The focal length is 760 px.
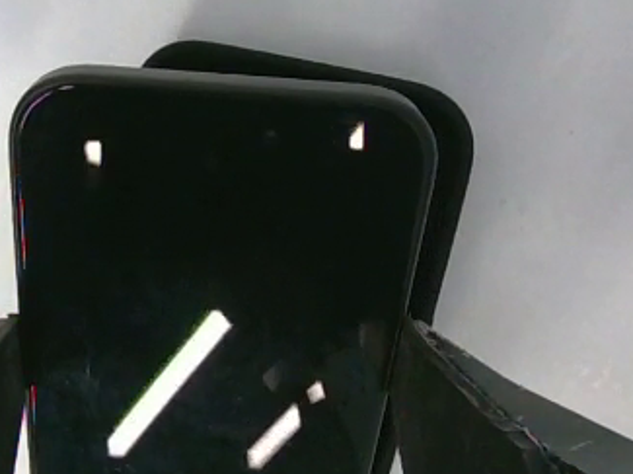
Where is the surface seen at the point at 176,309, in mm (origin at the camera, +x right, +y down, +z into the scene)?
(-26, 13, 138)

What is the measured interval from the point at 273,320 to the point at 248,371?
0.038 ft

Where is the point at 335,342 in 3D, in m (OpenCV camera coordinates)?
(0.003, 0.020, 0.143)

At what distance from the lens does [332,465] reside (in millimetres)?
154

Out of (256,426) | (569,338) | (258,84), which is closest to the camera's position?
(258,84)

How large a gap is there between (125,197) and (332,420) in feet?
0.19

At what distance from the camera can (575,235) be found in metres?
0.17

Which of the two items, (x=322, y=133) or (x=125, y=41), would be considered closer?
(x=322, y=133)

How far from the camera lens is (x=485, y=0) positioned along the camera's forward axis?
0.553 feet

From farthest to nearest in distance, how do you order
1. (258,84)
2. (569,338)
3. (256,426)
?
(569,338)
(256,426)
(258,84)

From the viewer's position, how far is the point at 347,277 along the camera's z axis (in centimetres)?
13.8

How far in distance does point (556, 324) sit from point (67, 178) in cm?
11.1

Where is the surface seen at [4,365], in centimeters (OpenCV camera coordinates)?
(-5.3, 2.2, 12.4)

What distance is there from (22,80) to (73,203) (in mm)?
71

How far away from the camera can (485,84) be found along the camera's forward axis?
17.1cm

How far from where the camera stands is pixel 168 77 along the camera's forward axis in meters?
0.12

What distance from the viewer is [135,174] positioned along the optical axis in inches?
5.04

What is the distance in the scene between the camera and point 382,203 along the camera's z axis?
13.3 centimetres

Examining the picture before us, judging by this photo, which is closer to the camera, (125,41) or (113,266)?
(113,266)

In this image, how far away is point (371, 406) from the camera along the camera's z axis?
0.490 feet

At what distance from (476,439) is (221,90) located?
6.6 centimetres

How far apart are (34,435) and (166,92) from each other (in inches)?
2.95

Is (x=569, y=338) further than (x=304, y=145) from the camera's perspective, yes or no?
Yes
